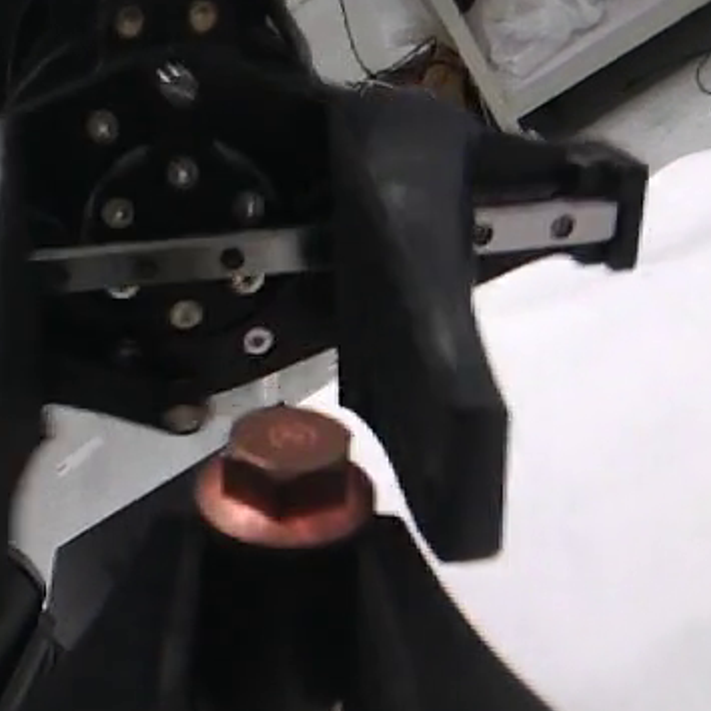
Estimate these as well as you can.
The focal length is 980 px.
> Ignore everything else; how wide is the copper-coloured hex-head bolt at column 285, row 487 (cm)?
1.9
> Estimate depth: the copper-coloured hex-head bolt at column 285, row 487. Report lengths in cm.
10.2
